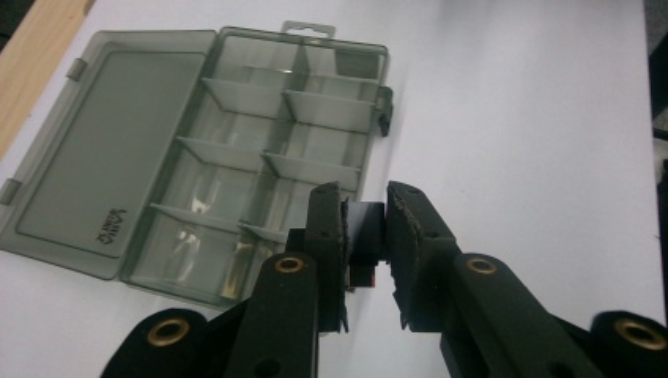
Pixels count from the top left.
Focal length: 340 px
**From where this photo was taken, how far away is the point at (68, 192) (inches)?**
10.6 in

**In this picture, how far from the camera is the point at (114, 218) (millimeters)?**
245 mm

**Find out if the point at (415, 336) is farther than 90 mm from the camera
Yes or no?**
yes

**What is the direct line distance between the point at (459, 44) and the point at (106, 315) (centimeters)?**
34.7 cm

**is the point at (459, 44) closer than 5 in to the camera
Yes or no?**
no

